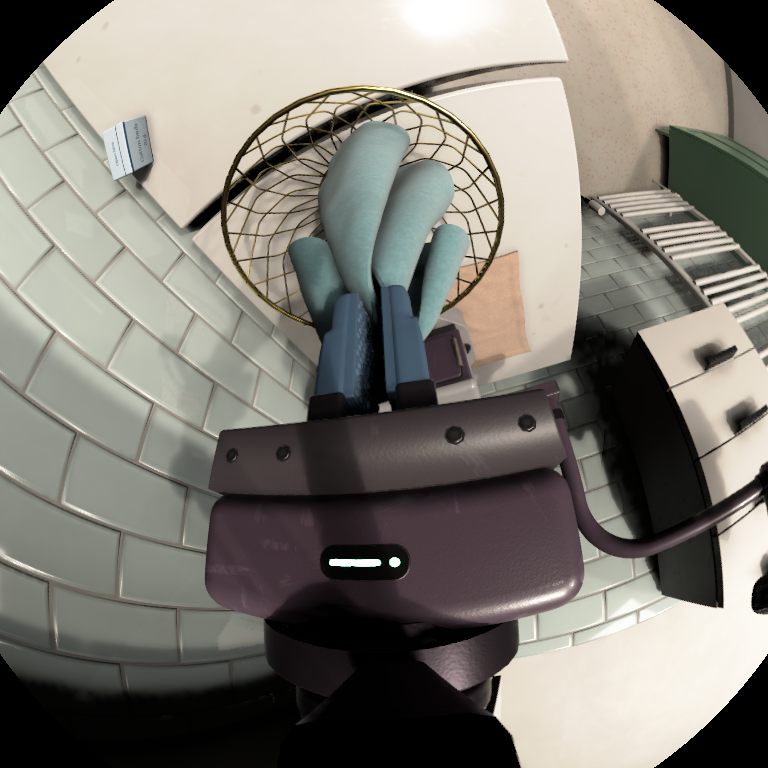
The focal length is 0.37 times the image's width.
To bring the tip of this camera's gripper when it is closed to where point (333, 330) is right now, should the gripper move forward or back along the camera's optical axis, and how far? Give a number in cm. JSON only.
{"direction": "back", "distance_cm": 2.7}

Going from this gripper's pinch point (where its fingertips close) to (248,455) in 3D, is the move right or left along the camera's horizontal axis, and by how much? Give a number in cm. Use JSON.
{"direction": "left", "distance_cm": 3.5}

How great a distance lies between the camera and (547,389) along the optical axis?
0.38 m

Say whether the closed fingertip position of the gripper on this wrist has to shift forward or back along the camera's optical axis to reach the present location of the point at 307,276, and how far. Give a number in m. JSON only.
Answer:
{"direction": "forward", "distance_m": 0.035}

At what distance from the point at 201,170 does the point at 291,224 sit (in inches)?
6.05

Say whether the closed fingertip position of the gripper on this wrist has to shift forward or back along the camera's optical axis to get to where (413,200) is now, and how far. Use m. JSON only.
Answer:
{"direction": "forward", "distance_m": 0.027}

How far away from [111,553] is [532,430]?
13.81 inches

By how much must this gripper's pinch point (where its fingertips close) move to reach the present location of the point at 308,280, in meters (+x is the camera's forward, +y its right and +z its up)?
(0.035, -0.044, 0.035)

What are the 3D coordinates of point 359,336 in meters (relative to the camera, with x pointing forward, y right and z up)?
(0.101, -0.009, 0.017)

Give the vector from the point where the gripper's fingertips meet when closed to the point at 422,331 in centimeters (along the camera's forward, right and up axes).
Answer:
(2.2, 2.3, 0.0)

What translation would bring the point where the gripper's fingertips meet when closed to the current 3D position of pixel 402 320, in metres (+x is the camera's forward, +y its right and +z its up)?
(-0.031, 0.009, -0.007)

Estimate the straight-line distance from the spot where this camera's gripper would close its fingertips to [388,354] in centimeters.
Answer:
4.3

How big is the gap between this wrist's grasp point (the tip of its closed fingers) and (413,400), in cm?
6.3

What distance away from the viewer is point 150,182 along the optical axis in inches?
8.75

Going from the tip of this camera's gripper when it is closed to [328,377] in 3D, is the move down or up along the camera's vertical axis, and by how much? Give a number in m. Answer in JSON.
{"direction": "down", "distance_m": 0.027}

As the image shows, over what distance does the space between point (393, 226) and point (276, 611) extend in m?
0.17

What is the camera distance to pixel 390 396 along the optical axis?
8.4 centimetres

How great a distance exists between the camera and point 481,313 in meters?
0.47

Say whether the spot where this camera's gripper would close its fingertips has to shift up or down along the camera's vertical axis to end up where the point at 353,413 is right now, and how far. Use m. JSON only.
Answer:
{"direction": "down", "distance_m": 0.038}

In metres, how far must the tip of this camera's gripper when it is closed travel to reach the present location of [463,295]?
0.19
